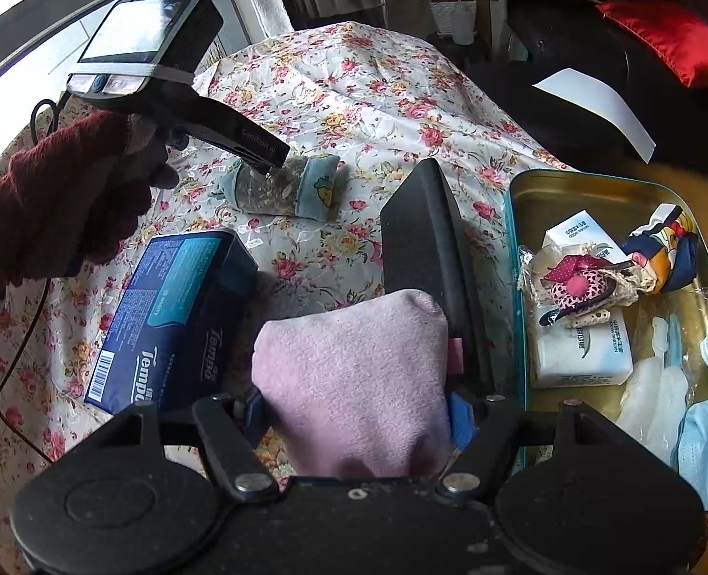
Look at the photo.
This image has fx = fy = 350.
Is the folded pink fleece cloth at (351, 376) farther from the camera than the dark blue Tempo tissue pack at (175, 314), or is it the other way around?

The dark blue Tempo tissue pack.

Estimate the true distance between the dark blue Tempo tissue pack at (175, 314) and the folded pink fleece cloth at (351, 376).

15.2 cm.

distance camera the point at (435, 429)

10.3 cm.

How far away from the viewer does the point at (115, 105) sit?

13.2 cm.

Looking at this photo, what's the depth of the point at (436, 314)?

12.5 cm.

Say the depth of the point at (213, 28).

14.5 cm.

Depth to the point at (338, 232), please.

29.2 cm.

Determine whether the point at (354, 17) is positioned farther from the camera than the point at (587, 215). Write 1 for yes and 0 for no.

1

